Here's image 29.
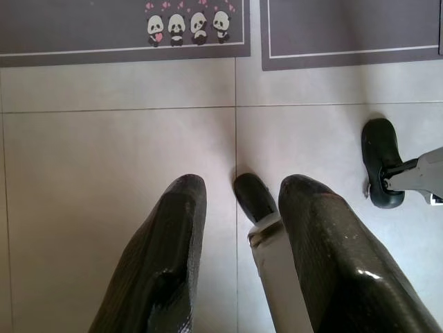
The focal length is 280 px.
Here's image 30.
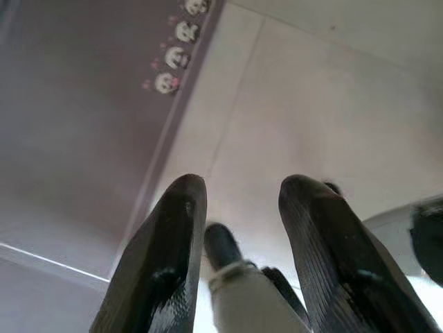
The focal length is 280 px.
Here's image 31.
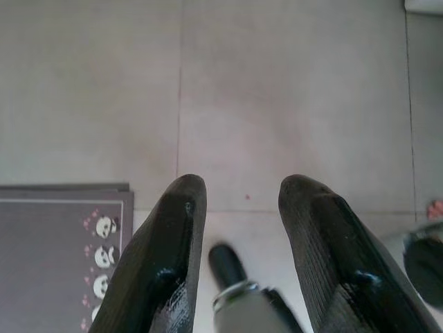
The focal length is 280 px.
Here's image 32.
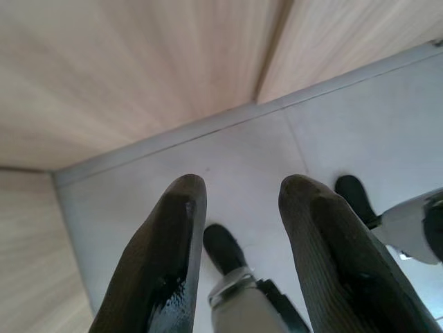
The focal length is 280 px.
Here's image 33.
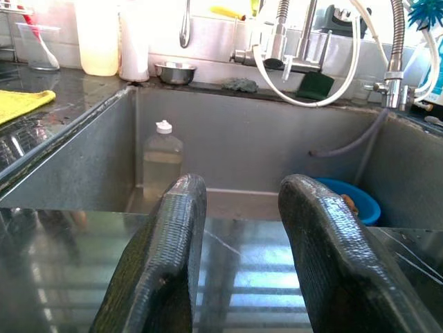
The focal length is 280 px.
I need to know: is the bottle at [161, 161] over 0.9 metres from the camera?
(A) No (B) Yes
(A)
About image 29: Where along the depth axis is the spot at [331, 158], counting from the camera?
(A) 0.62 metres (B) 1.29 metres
(A)
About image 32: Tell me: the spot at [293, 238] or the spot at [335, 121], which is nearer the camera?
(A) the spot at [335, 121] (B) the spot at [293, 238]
(B)
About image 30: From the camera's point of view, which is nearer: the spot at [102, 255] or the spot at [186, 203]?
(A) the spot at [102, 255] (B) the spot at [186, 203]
(B)
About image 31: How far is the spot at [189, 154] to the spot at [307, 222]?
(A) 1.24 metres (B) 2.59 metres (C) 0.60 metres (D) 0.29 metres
(C)
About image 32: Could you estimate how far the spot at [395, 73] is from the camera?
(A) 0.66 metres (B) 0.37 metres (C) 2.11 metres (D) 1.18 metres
(A)
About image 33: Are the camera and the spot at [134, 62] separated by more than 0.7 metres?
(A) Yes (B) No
(B)
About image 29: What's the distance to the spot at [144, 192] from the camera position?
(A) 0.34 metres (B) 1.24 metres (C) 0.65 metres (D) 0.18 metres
(C)
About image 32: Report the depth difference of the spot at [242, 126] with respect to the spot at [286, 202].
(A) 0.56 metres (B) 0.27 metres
(A)
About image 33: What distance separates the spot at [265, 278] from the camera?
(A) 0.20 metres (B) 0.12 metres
(B)
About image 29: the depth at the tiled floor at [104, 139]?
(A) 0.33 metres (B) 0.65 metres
(B)
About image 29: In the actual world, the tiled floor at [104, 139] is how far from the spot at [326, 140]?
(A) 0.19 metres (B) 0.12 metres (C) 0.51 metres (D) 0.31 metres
(C)
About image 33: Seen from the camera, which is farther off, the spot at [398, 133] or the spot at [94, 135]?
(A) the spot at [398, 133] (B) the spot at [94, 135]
(A)
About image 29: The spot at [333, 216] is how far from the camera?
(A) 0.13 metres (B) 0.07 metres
(B)
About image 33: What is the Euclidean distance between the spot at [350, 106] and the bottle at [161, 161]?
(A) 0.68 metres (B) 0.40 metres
(B)
